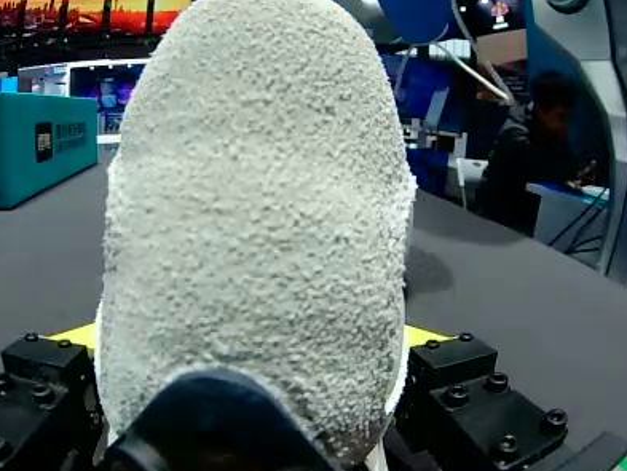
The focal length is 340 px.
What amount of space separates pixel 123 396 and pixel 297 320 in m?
0.04

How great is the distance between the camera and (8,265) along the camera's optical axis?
0.566 ft

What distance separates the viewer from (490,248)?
31.4 cm

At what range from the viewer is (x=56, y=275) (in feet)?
0.59

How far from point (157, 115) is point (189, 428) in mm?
56

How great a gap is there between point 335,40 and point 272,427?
2.87 inches

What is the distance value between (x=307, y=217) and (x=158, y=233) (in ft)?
0.08

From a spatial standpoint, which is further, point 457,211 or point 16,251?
point 457,211

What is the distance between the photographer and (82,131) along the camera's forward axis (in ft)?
1.59

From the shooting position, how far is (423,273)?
0.826ft

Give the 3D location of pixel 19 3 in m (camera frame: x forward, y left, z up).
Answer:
(2.890, 4.667, 3.710)

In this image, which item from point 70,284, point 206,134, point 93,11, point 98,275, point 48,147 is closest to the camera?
point 206,134

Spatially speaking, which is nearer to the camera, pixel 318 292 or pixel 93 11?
pixel 318 292

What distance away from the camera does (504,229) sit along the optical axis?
1.266 ft

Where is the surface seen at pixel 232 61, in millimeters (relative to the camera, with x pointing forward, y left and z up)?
(54, 14, 32)

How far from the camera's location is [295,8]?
5.7 cm

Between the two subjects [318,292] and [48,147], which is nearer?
[318,292]

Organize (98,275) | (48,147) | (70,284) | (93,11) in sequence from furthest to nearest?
(93,11) → (48,147) → (98,275) → (70,284)

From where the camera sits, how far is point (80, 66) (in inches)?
153.83

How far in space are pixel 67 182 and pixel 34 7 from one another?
5.99 metres

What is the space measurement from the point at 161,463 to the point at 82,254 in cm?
22.9

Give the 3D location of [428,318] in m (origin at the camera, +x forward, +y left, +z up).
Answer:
(0.191, -0.070, -0.050)

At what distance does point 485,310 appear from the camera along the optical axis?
0.20 m
